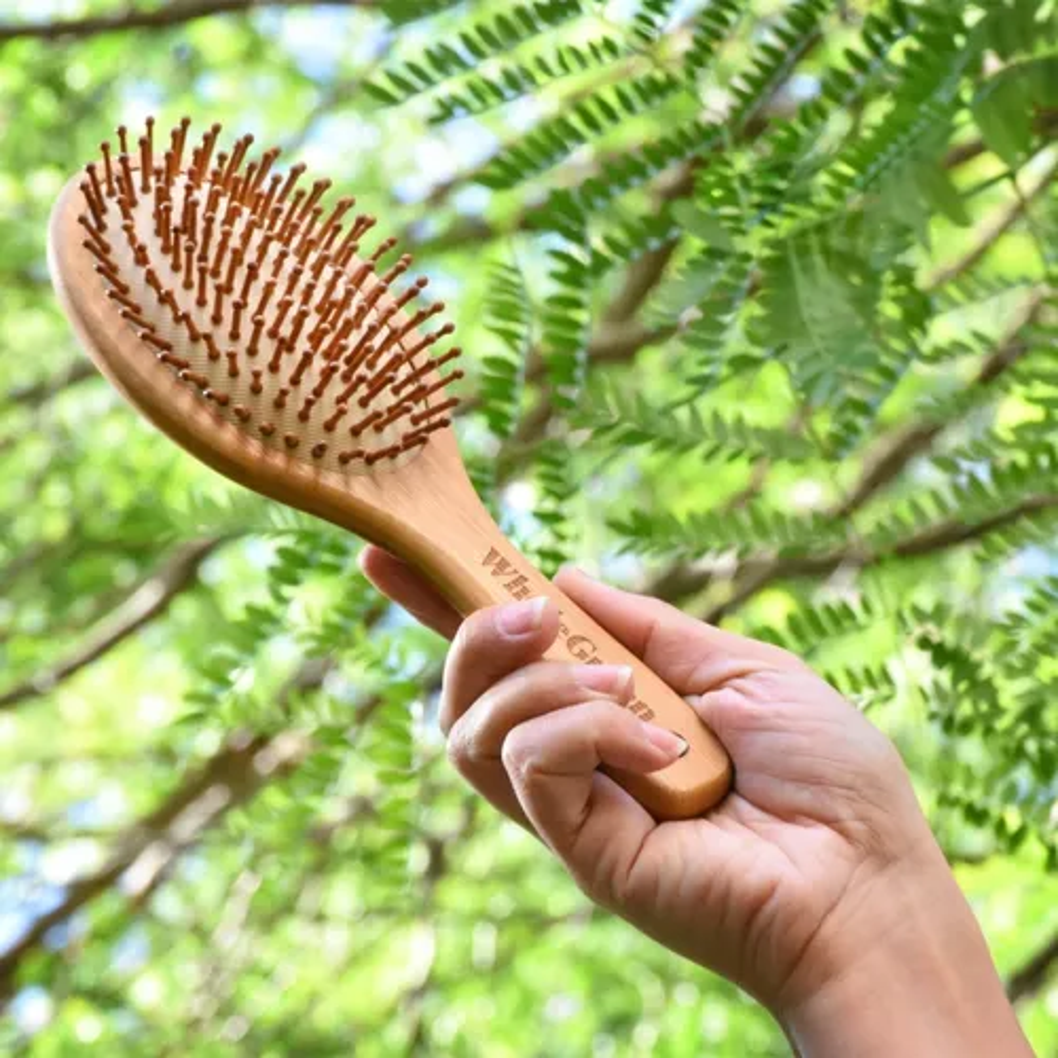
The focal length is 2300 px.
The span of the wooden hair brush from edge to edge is 2.7in.
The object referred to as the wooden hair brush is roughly 8.9in long.
